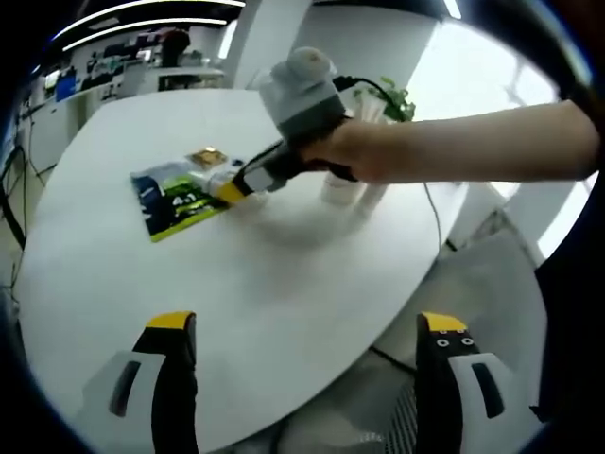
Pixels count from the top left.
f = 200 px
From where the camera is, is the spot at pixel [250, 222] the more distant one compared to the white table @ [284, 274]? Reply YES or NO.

YES.

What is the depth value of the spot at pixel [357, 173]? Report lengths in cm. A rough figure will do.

18 centimeters.

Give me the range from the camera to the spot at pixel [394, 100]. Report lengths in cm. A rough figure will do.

81 centimeters.

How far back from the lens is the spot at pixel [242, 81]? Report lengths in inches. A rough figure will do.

86 inches.

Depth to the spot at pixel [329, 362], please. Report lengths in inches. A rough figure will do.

6 inches.

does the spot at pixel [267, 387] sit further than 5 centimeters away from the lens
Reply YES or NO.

YES.

